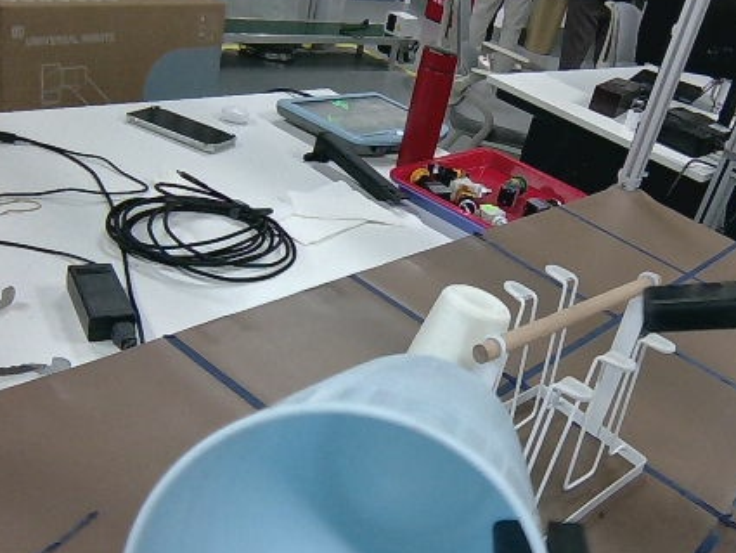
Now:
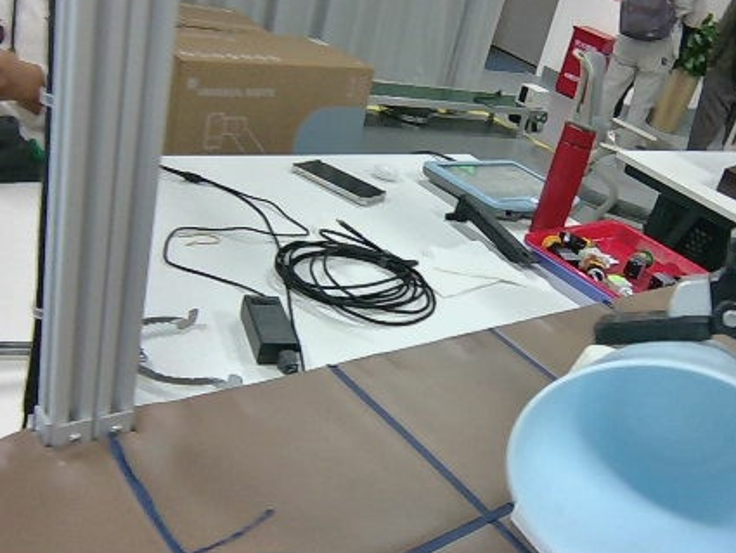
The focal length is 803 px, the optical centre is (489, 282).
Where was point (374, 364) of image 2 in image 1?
[219, 329]
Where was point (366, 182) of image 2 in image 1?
[212, 127]
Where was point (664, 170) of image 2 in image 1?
[535, 92]
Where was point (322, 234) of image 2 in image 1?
[159, 189]
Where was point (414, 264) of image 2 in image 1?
[269, 212]
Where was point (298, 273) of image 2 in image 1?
[135, 234]
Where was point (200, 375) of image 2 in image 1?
[17, 362]
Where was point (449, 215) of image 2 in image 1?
[308, 156]
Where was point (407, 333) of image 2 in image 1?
[264, 288]
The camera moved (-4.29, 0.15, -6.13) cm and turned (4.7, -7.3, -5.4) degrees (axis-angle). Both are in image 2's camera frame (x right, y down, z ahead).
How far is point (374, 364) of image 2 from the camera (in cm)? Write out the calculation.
In image 1: (219, 329)
Lens distortion: small
With the camera's turn undone = (219, 329) rotated by (-4.7, 7.3, 5.4) degrees = (321, 373)
Parallax in x = 321 − 374 = -53 px
Pixels from centre = 321 − 489 = -168 px
Depth = (focal length × move right − pixels from centre × move ahead) / parallax = (803 × (-4.29) − (-168) × (-6.13)) / (-53) = (-3444.87 − 1029.84) / (-53) = -4474.71 / (-53) = 84.4 cm
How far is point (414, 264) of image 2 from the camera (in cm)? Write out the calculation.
In image 1: (269, 212)
Lens distortion: small
With the camera's turn undone = (269, 212) rotated by (-4.7, 7.3, 5.4) degrees = (381, 264)
Parallax in x = 381 − 414 = -33 px
Pixels from centre = 381 − 489 = -108 px
Depth = (focal length × move right − pixels from centre × move ahead) / parallax = (803 × (-4.29) − (-108) × (-6.13)) / (-33) = (-3444.87 − 662.04) / (-33) = -4106.91 / (-33) = 124.5 cm
